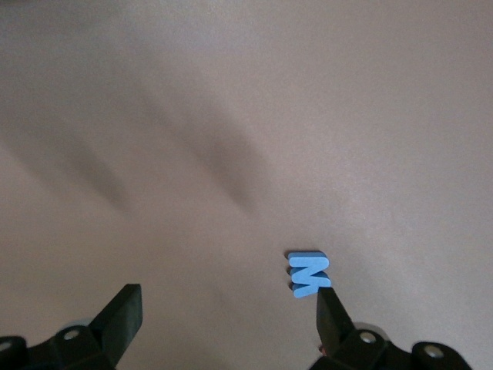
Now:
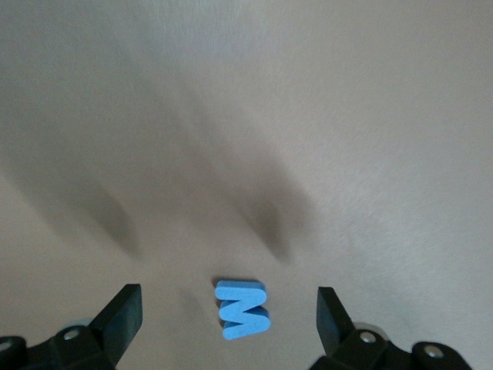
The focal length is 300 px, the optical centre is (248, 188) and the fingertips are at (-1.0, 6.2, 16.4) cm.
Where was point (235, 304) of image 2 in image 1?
[304, 269]
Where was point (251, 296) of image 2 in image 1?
[317, 263]
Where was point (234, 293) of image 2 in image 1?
[304, 261]
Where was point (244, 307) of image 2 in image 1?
[311, 272]
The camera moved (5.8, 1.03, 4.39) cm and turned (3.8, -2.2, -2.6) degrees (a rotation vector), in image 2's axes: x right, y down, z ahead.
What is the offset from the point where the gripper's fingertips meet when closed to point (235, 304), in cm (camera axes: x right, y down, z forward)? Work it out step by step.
In image 1: (304, 269)
Lens distortion: small
Without the rotation = (304, 269) rotated by (-3.8, 2.2, 2.6) degrees = (313, 294)
Disparity in x = 313 - 235 = 78 px
Pixels from centre = 313 - 248 = 65 px
Depth = (focal length * move right - pixels from centre * move ahead) / disparity = (300 * 5.8 - 65 * 4.39) / 78 = (1740 - 285.35) / 78 = 1454.65 / 78 = 18.6 cm
Right of the camera = (x - centre x) * depth / focal length = (235 - 248) * 18.6 / 300 = -0.8 cm
Down from the camera = (y - centre y) * depth / focal length = (304 - 188) * 18.6 / 300 = 7.2 cm
From the fingertips = (right, down, depth) - fingertips = (-0.8, 7.2, 18.6) - (-1.0, 6.2, 16.4) = (0.2, 1.0, 2.2) cm
Between the fingers? no
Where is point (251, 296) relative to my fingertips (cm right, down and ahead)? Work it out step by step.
In image 1: (317, 263)
Lens distortion: small
Without the rotation = (317, 263) rotated by (-3.8, 2.2, 2.6) degrees = (327, 289)
Disparity in x = 327 - 251 = 76 px
Pixels from centre = 327 - 248 = 79 px
Depth = (focal length * move right - pixels from centre * move ahead) / disparity = (300 * 5.8 - 79 * 4.39) / 76 = (1740 - 346.81) / 76 = 1393.19 / 76 = 18.3 cm
Right of the camera = (x - centre x) * depth / focal length = (251 - 248) * 18.3 / 300 = 0.2 cm
Down from the camera = (y - centre y) * depth / focal length = (296 - 188) * 18.3 / 300 = 6.6 cm
From the fingertips = (right, down, depth) - fingertips = (0.2, 6.6, 18.3) - (-1.0, 6.2, 16.4) = (1.2, 0.4, 1.9) cm
Between the fingers? no
